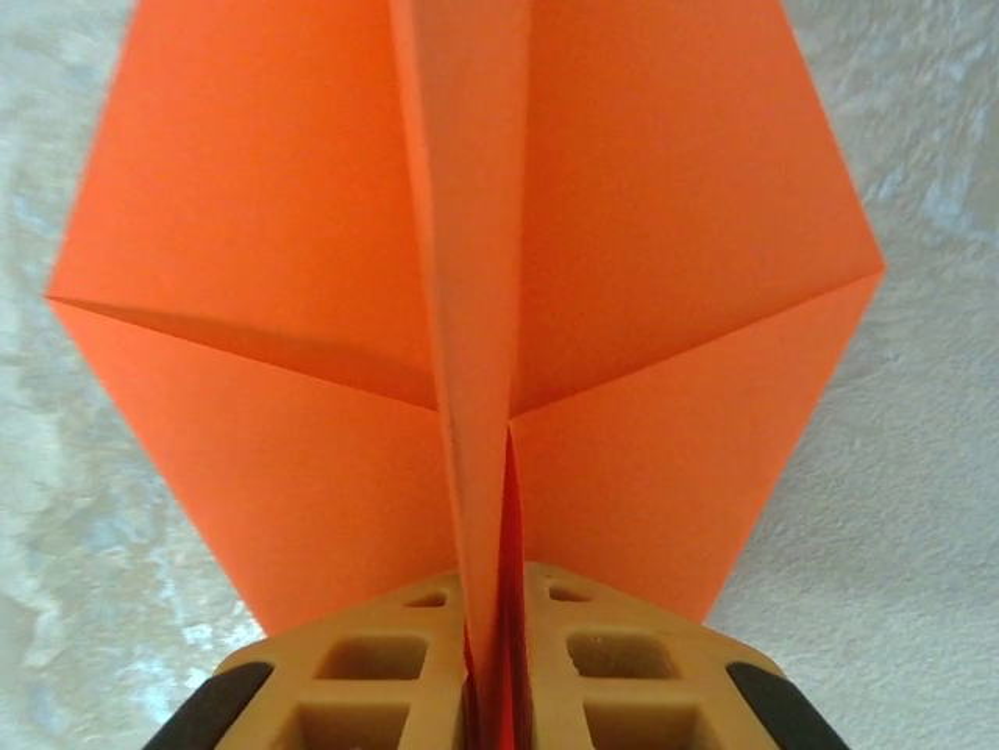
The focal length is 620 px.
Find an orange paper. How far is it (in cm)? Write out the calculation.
Position in the image: (383, 238)
Edge pixels: (95, 369), (832, 369)
Size in pixels = 832 - 95 = 737 px
Actual size: about 10.6 cm
Depth = focal length * actual size / size in pixels = 620 * 10.6 / 737 = 8.9 cm
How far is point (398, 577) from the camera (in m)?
0.090
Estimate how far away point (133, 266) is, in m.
0.086
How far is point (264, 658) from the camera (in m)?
0.065
